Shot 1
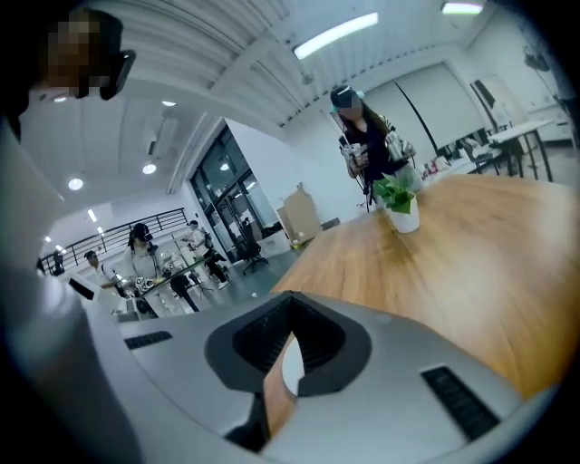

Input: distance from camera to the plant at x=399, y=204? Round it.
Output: Estimated at 1 ft.
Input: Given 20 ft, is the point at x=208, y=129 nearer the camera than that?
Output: yes
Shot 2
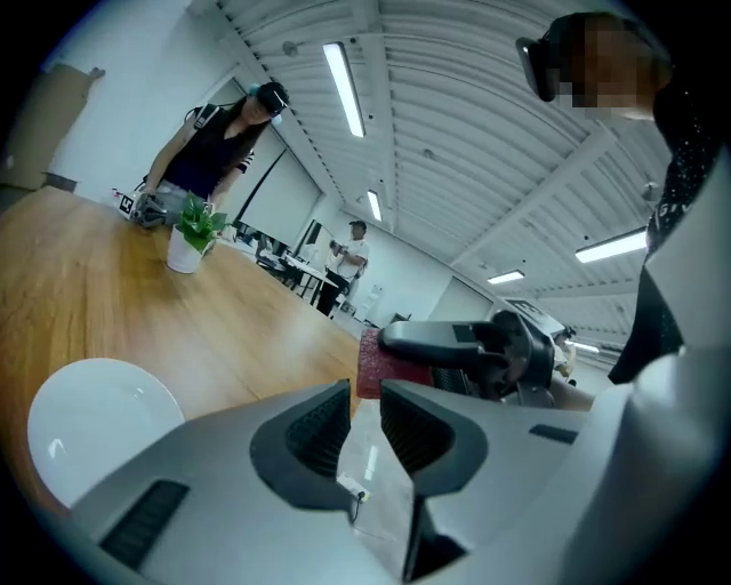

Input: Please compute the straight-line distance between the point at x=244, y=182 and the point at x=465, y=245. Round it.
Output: About 15 ft.
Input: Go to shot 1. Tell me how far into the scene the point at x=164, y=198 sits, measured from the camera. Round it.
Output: Approximately 14 ft.
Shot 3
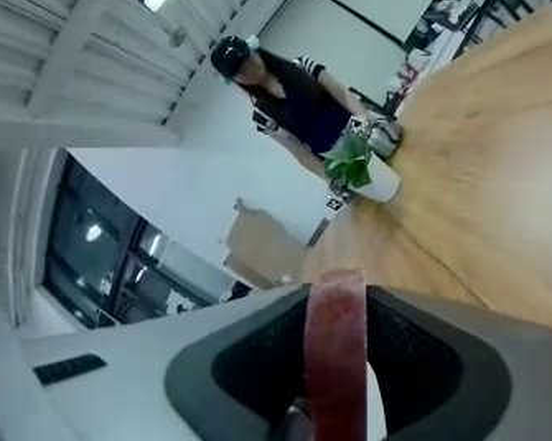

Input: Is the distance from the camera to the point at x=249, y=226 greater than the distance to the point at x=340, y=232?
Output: yes
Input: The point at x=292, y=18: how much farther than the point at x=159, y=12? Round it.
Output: by 3 ft
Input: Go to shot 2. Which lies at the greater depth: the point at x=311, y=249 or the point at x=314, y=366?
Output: The point at x=311, y=249 is deeper.
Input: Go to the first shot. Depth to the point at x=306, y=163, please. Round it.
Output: 10 ft or so.
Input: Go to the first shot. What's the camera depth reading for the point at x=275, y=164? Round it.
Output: About 11 ft.
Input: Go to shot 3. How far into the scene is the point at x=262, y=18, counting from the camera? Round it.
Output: The camera is 9 ft from the point at x=262, y=18.
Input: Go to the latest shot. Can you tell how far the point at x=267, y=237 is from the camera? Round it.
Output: Roughly 11 ft from the viewpoint.
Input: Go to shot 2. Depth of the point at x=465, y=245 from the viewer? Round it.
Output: 12 ft from the camera.
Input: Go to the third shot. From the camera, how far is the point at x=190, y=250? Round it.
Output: Roughly 12 ft.
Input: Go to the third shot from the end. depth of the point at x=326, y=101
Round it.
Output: It's roughly 8 ft from the lens.
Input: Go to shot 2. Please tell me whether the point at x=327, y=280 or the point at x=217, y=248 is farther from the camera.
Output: The point at x=327, y=280 lies farther out.
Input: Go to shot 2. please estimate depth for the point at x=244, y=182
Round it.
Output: 8 ft, roughly.
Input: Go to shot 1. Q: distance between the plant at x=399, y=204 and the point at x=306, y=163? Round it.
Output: About 10 ft apart.
